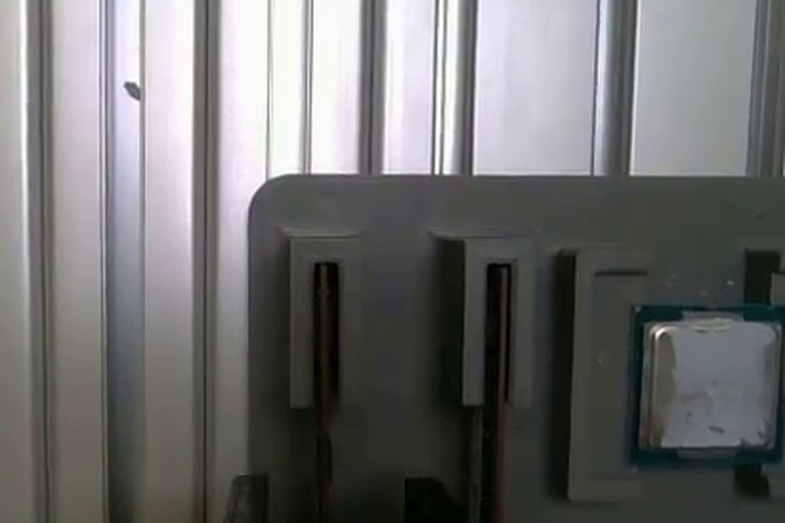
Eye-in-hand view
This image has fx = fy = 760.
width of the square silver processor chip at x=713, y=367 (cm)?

It measures about 3.2cm.

